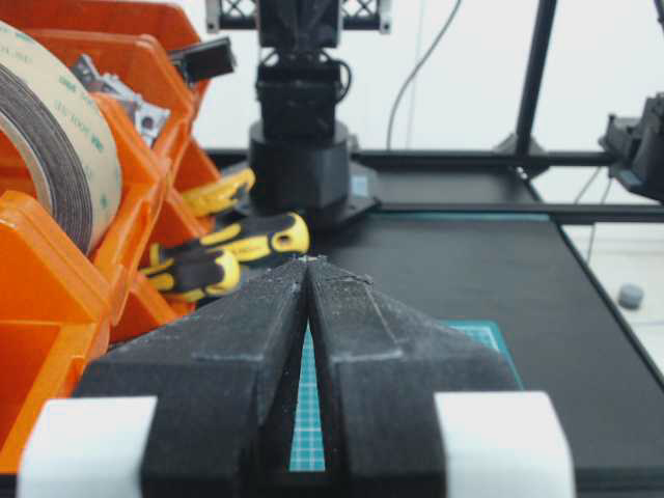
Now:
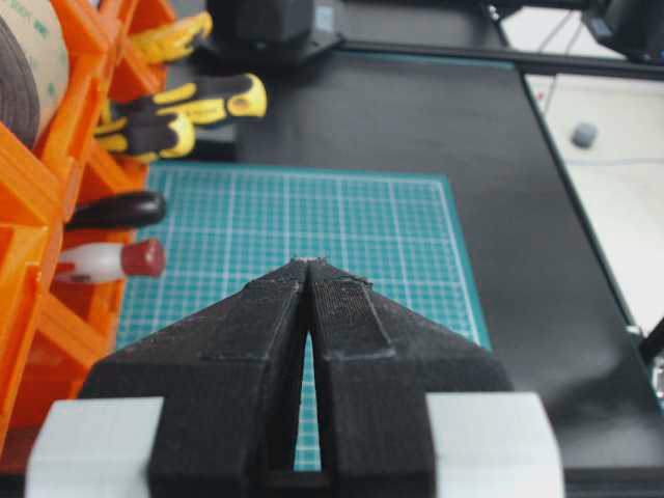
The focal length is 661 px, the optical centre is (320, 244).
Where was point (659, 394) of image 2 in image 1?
out of view
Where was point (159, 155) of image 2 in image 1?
[205, 292]
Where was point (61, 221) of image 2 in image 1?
[109, 323]
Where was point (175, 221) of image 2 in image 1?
hidden
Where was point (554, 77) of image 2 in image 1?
[592, 226]
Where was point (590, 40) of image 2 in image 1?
[623, 191]
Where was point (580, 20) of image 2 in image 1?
[609, 175]
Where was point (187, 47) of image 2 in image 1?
[231, 199]
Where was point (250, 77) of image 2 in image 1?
[293, 215]
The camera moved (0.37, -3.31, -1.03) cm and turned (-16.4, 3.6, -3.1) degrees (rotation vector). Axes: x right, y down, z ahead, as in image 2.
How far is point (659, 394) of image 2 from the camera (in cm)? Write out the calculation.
Match in image 1: out of view, so can't triangulate
Estimated depth ≈ 49.0 cm
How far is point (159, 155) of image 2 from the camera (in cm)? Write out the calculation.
Match in image 1: (205, 292)
Lens distortion: small
Corrected for the turn = (205, 292) rotated by (16.4, -3.6, 3.1) degrees = (161, 92)
Disparity in y = 92 - 155 = -63 px
Pixels from centre = 92 - 244 = -152 px
Depth = (focal length · move down - pixels from centre · move ahead) / disparity = (661 · (-3.31) - (-152) · (-1.03)) / (-63) = (-2187.91 - 156.56) / (-63) = -2344.47 / (-63) = 37.2 cm
